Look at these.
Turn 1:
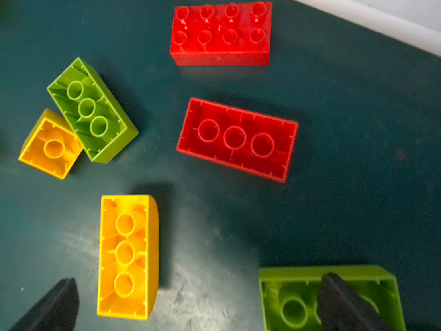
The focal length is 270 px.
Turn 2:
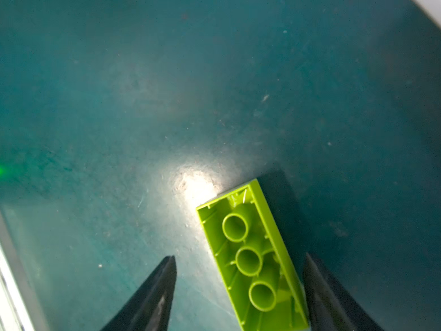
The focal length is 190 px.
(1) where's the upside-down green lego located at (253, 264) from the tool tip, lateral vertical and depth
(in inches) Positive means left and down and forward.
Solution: (-0.4, -0.1, -0.1)
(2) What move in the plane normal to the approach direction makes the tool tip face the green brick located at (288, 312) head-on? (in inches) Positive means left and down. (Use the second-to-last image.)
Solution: (-2.1, +2.0)
